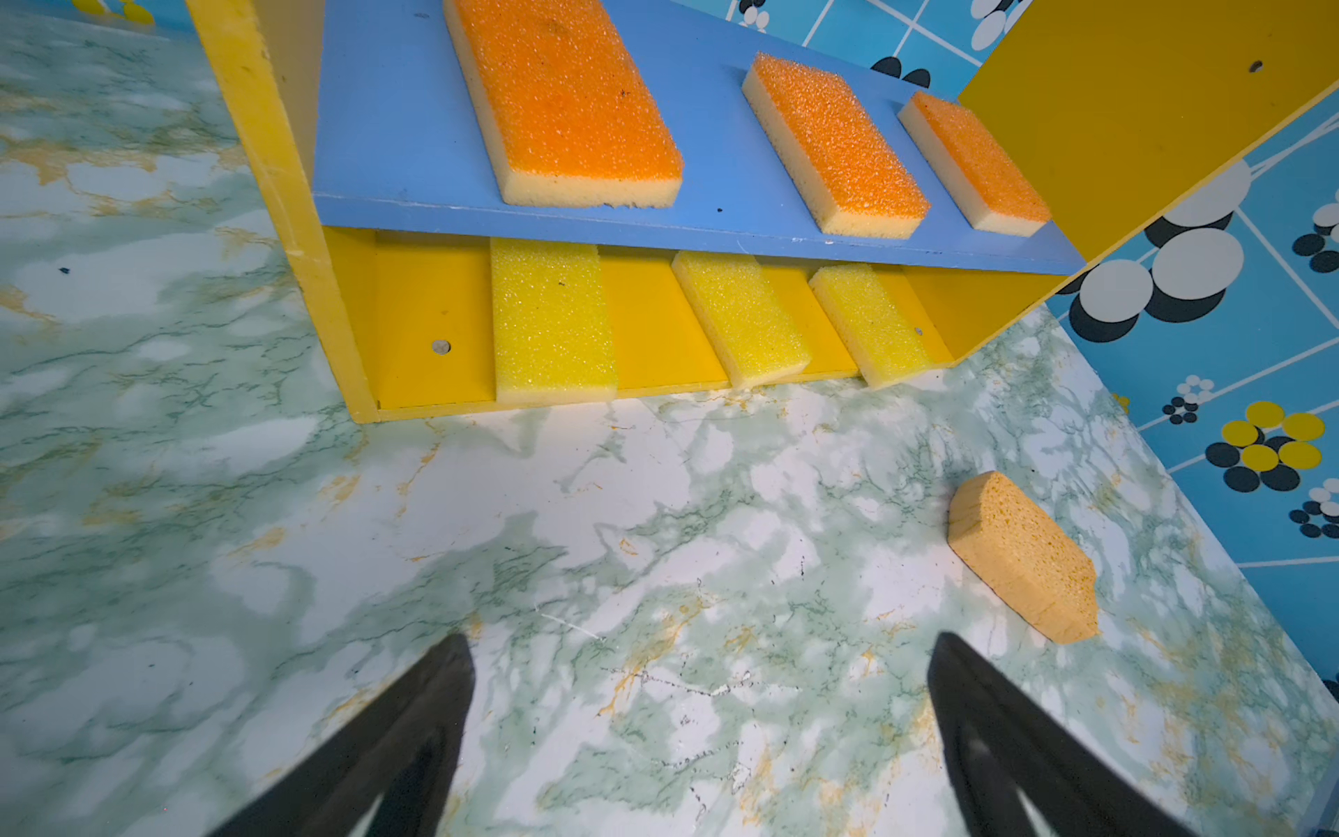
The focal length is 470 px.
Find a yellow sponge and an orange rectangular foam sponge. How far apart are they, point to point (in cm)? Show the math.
Yellow sponge: pixel (551, 312), depth ~ 29.2 cm
Orange rectangular foam sponge: pixel (579, 141), depth ~ 17.8 cm
Difference across the image ~ 6.1 cm
Depth difference = 29.2 - 17.8 = 11.4 cm
Distance = sqrt(difference across the image**2 + depth difference**2) = sqrt(6.1**2 + 11.4**2) = 12.9 cm
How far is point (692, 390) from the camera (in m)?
0.342
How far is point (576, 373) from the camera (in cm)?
28.0
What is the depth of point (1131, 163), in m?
0.351
